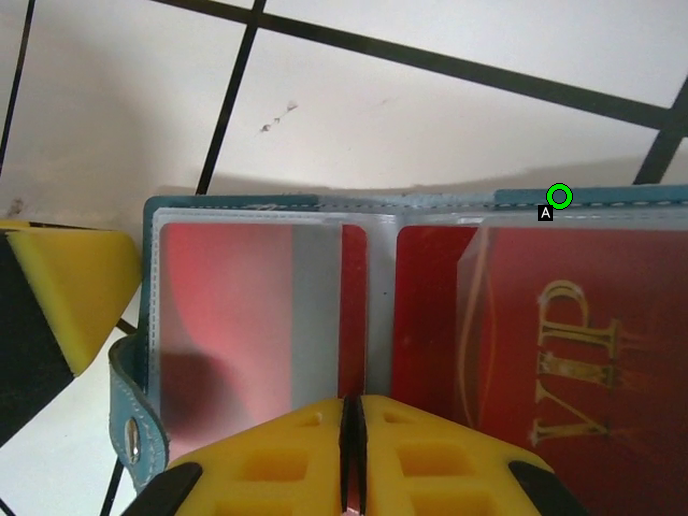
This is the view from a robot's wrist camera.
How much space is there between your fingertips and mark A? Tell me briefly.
Around 61 mm, I'd say.
